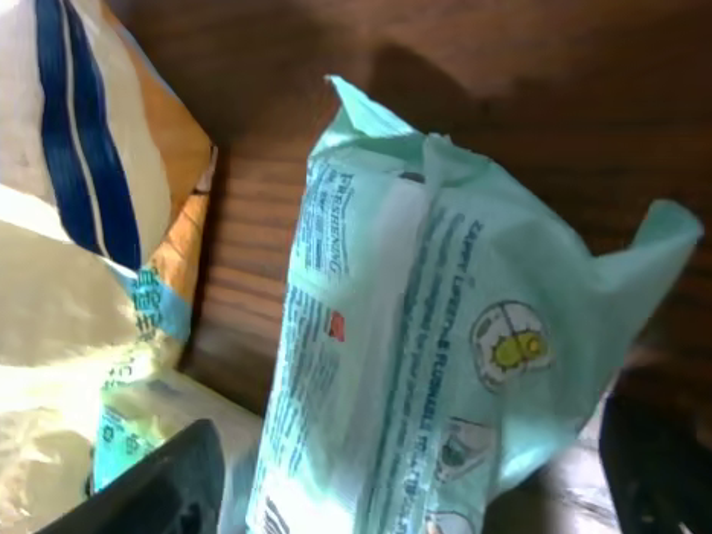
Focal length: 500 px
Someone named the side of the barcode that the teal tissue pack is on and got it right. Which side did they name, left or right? right
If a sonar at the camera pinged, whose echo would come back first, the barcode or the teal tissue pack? the teal tissue pack
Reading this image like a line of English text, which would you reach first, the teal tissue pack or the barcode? the barcode
